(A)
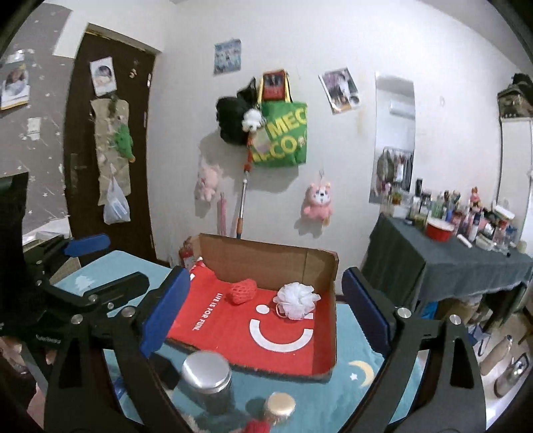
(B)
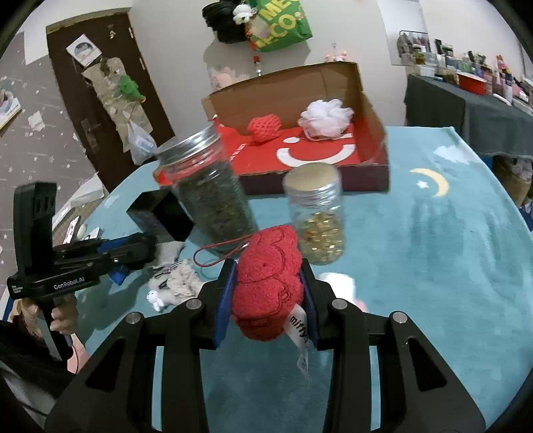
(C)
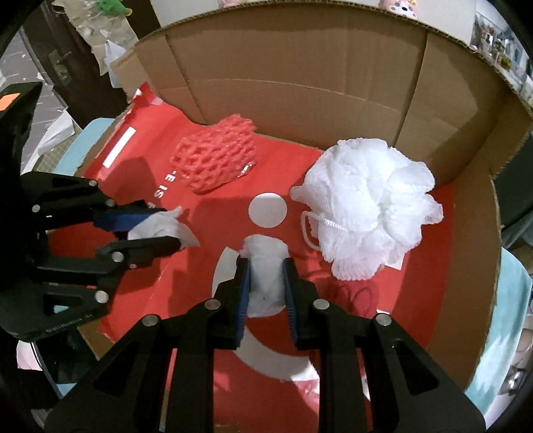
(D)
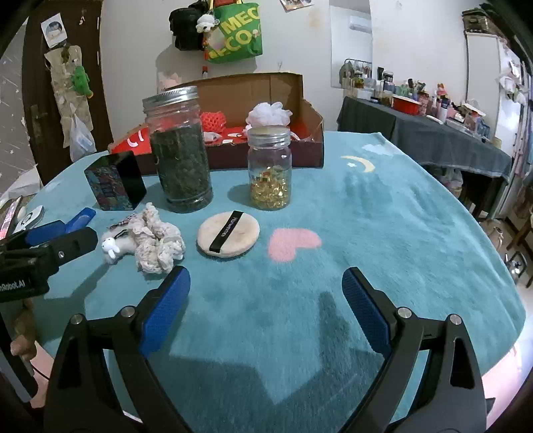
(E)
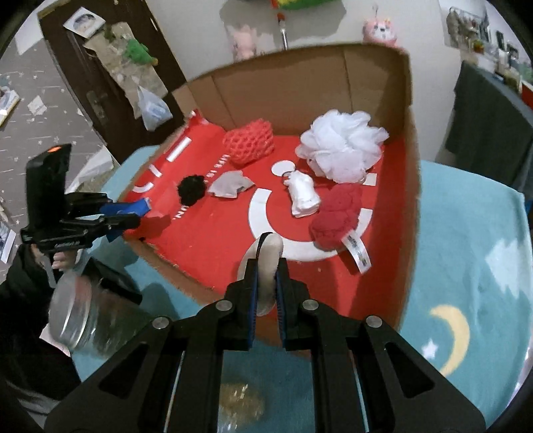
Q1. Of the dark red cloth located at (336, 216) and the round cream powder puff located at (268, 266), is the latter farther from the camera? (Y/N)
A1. N.

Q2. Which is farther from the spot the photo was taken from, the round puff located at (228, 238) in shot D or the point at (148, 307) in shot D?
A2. The round puff located at (228, 238) in shot D.

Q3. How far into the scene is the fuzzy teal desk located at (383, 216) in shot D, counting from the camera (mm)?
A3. 188 mm.

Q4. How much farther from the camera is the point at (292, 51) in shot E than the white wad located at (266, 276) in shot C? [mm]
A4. 85 mm.

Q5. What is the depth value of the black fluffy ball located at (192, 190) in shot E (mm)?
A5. 270 mm.

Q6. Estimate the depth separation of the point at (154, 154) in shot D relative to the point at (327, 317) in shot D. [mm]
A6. 64 mm.

